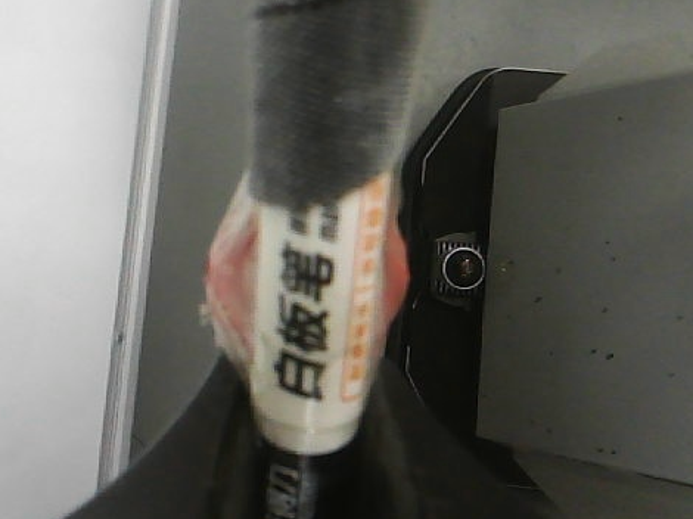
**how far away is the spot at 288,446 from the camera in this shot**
Roughly 10.0 centimetres.

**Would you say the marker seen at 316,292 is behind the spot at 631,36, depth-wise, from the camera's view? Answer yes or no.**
No.

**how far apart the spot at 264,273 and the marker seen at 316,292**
Roughly 0.7 centimetres.

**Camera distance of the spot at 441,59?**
Roughly 108.8 centimetres.

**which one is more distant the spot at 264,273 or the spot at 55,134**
The spot at 55,134.

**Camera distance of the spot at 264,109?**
Roughly 8.5 centimetres.

